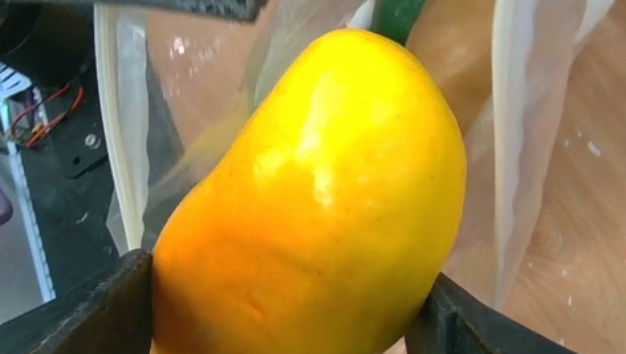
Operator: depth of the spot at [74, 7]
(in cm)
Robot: It's 40.9 cm away.
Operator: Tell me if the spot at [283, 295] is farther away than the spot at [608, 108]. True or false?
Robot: false
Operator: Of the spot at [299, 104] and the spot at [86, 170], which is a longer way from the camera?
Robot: The more distant is the spot at [86, 170].
